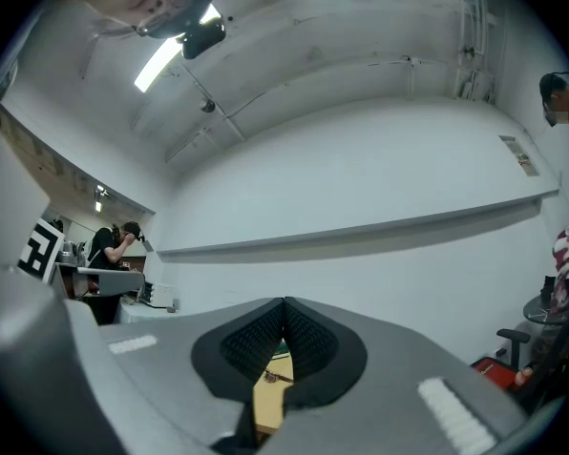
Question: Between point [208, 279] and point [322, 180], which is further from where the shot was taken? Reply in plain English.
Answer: Point [208, 279] is deeper.

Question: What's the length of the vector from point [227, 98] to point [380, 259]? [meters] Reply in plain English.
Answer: Roughly 2.52 m.

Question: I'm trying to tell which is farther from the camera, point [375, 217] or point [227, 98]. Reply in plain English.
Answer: Point [227, 98] is farther.

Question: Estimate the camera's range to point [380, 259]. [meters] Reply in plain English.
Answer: Roughly 0.84 m.

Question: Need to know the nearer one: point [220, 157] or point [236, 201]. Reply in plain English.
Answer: Should be point [236, 201].

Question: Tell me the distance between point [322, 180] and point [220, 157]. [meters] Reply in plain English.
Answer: Roughly 1.76 m.

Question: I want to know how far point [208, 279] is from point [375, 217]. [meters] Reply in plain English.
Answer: Just about 1.60 m.

